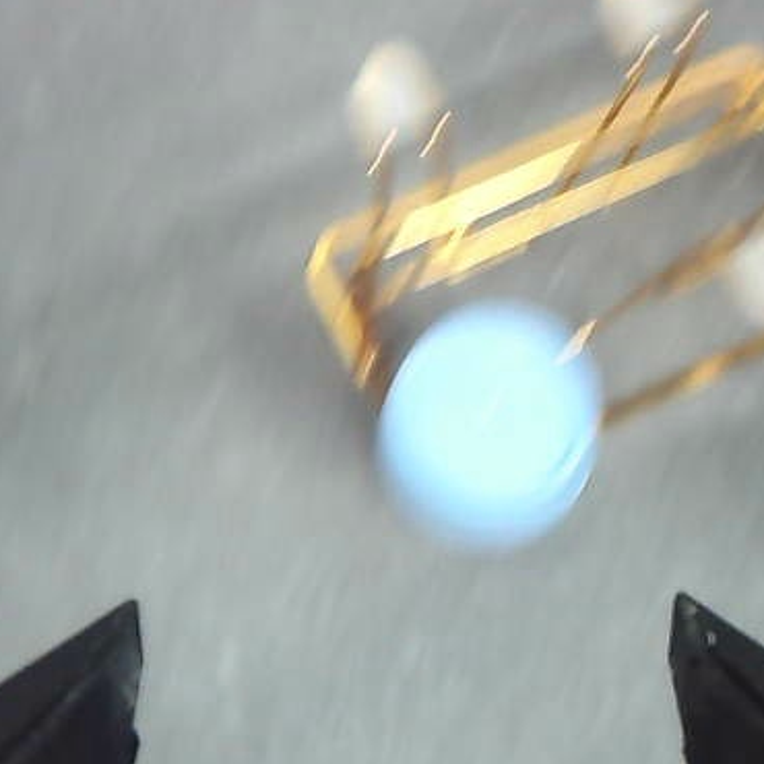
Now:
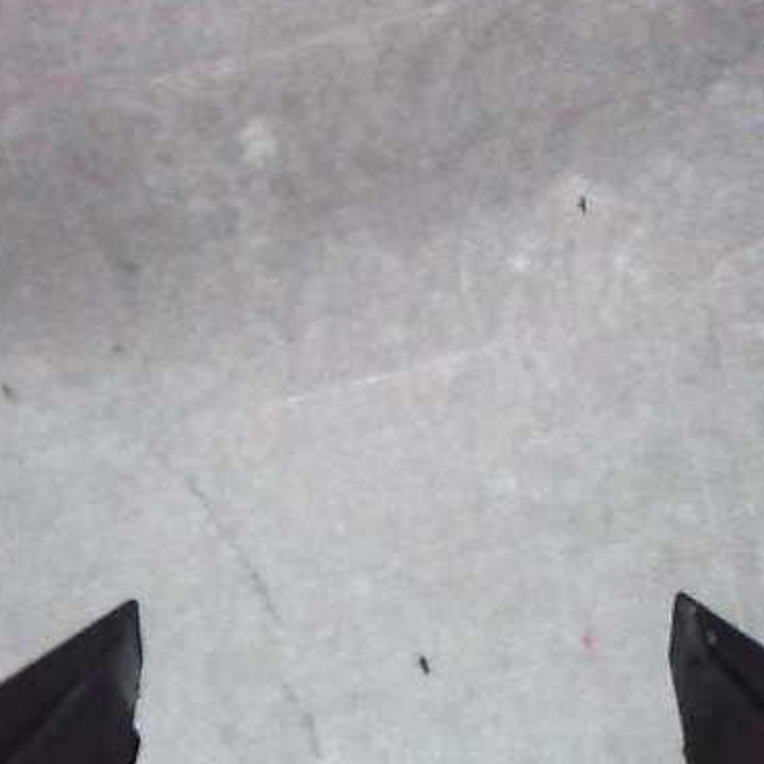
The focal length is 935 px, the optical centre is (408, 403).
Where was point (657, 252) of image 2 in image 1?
[468, 683]
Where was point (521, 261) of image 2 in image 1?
[390, 704]
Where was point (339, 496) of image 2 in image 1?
out of view
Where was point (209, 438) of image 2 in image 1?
out of view
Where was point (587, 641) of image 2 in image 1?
out of view
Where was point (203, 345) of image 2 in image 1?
out of view
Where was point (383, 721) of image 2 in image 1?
out of view
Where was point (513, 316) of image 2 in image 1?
[392, 738]
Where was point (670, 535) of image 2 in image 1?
out of view
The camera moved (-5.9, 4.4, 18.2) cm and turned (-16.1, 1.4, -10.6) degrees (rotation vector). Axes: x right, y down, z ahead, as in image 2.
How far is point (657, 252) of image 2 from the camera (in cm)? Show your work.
In image 1: (468, 683)
Lens distortion: small
With the camera's turn undone = (468, 683) rotated by (16.1, -1.4, 10.6) degrees = (416, 417)
Shift in x = 416 − 657 = -241 px
Pixels from centre = 416 − 408 = 8 px
Depth = (focal length × move right − pixels from centre × move ahead) ÷ shift = (935 × (-5.9) − 8 × 18.2) ÷ (-241) = (-5516.5 − 145.6) ÷ (-241) = -5662.1 ÷ (-241) = 23.5 cm
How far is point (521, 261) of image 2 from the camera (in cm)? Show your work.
In image 1: (390, 704)
Lens distortion: small
With the camera's turn undone = (390, 704) rotated by (16.1, -1.4, 10.6) degrees = (340, 423)
Shift in x = 340 − 521 = -181 px
Pixels from centre = 340 − 408 = -68 px
Depth = (focal length × move right − pixels from centre × move ahead) ÷ shift = (935 × (-5.9) − (-68) × 18.2) ÷ (-181) = (-5516.5 − (-1237.6)) ÷ (-181) = -4278.9 ÷ (-181) = 23.6 cm
